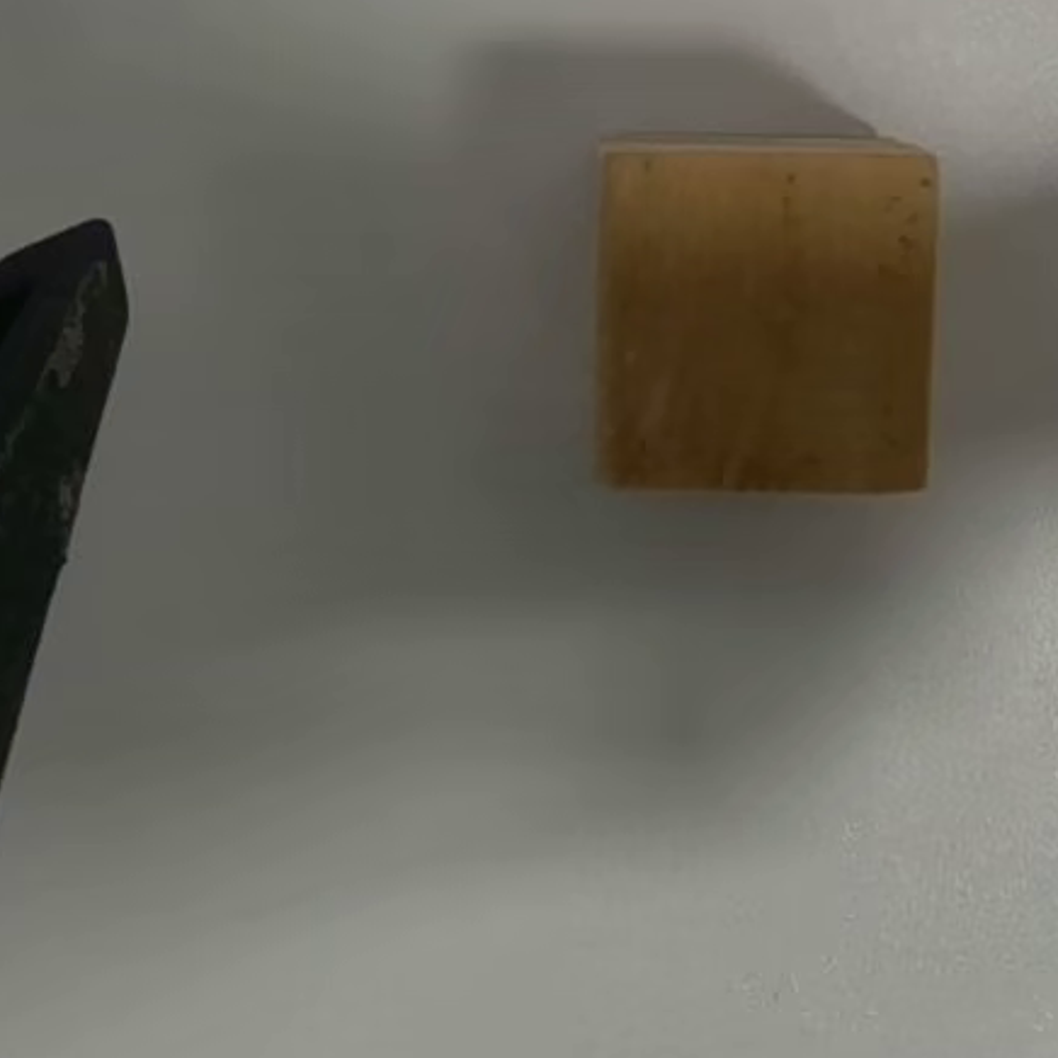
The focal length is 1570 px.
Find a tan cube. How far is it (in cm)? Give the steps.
Pixel: (770, 314)
Edges: (769, 137), (769, 491)
Size in the image = 491 - 137 = 354 px
True size: about 2.7 cm
Distance = focal length * true size / size in the image = 1570 * 2.7 / 354 = 12.0 cm
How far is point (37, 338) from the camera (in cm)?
10.5
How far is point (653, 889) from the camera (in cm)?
15.2
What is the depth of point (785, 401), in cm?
11.9
